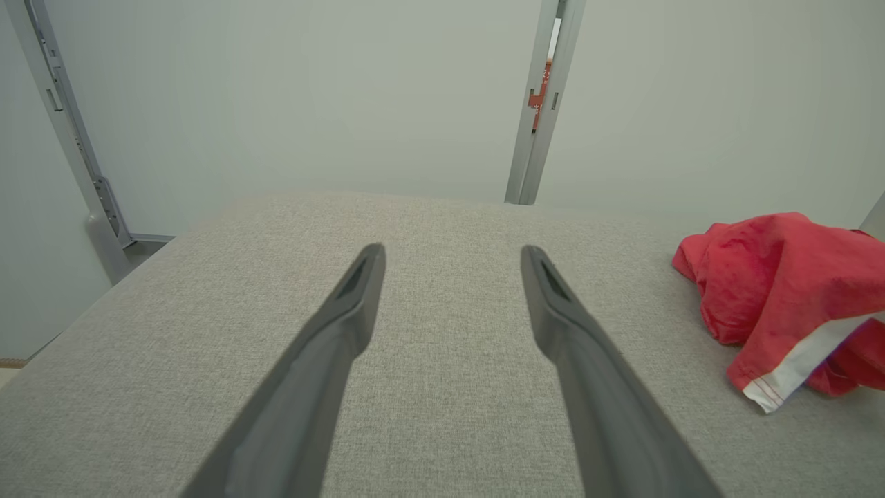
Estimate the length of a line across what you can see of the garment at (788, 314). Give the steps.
Actual span ≈ 12.7 cm
Edge pixels: (772, 214), (800, 385)
Apparent span = √((800 − 772)² + (385 − 214)²) = 173 px
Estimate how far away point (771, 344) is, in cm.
22.4
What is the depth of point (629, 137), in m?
0.760
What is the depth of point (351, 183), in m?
0.800
